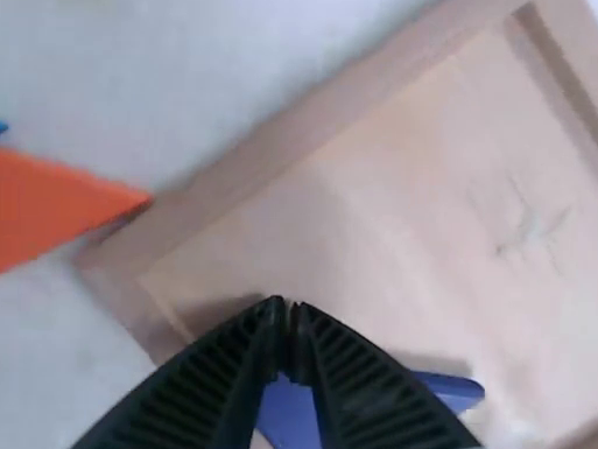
Prompt: What's the straight distance from the surface at <509, 294> over to the surface at <540, 62> in mm? Roughly is fine.
Response: 56 millimetres

Prompt: Say which is nearer to the lens: the surface at <197, 390> or the surface at <540, 62>.
Response: the surface at <197, 390>

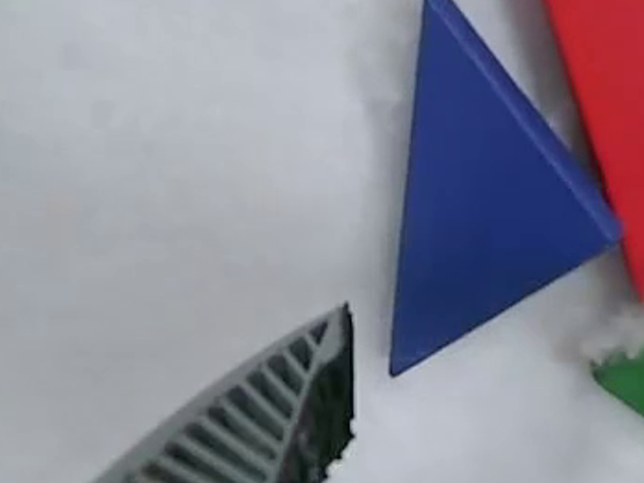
Prompt: What's the straight distance from the surface at <45, 6> over to the surface at <276, 472> in mm? Roughly is fine.
Response: 89 millimetres

Prompt: Say which is nearer to the lens: the surface at <52, 376> or the surface at <45, 6>.
Response: the surface at <45, 6>

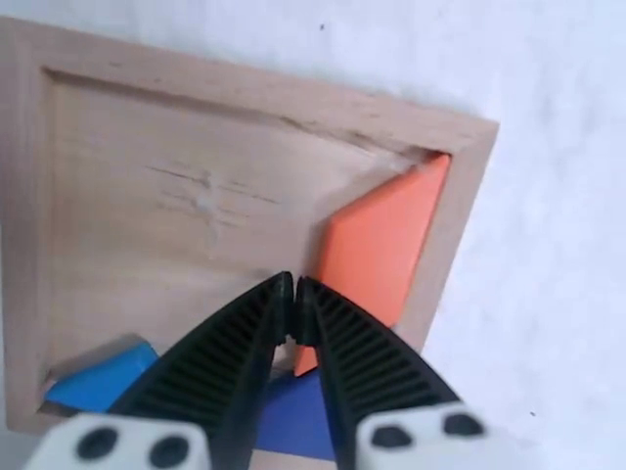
Prompt: What's the straight distance from the surface at <457, 202> over to the surface at <70, 207> in mm? Roughly is fine.
Response: 97 millimetres

Prompt: Say which is nearer to the lens: the surface at <457, 202> or the surface at <514, 402>.
Response: the surface at <457, 202>

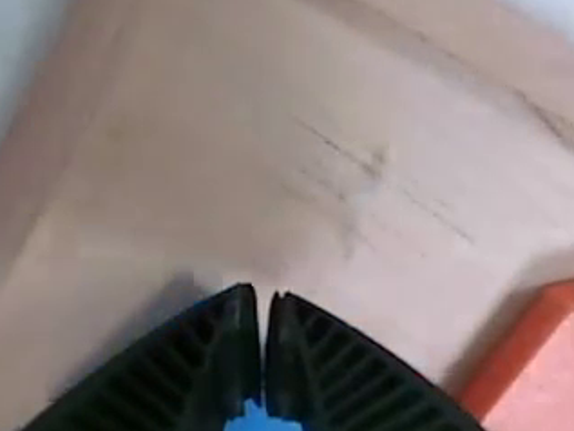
Prompt: What's the straight distance from the surface at <466, 40> over to the surface at <124, 415> in mm? Roughly is fine.
Response: 64 millimetres

